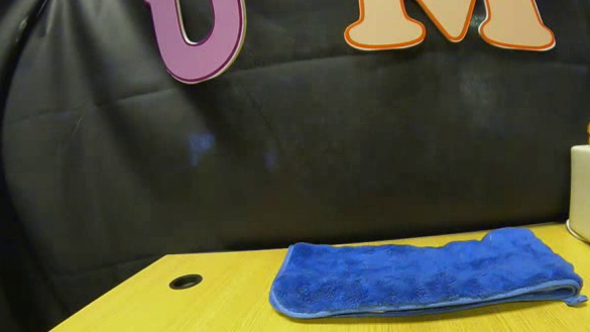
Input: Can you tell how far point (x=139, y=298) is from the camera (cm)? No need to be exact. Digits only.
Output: 41
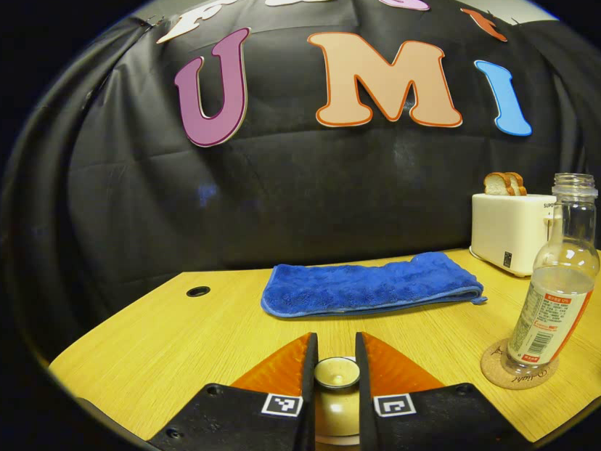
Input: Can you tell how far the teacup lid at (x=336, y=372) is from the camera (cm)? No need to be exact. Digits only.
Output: 9
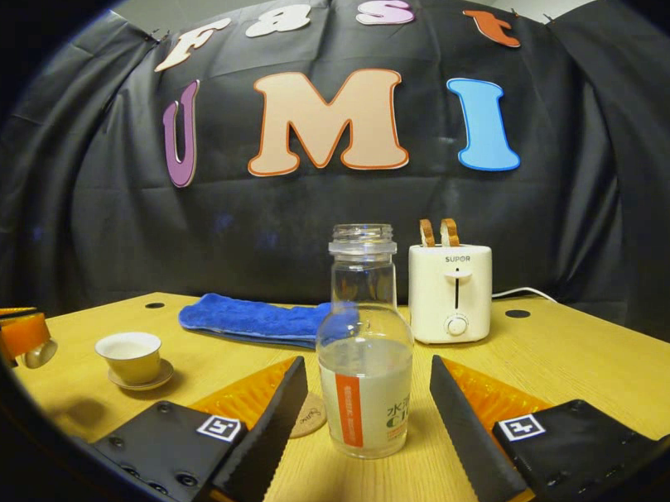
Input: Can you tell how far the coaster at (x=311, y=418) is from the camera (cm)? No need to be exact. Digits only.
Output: 21
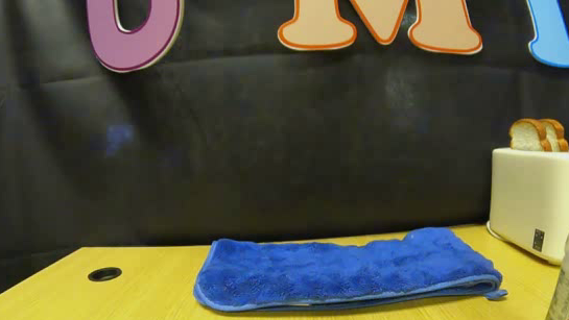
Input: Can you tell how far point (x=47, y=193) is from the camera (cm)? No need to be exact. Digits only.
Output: 52
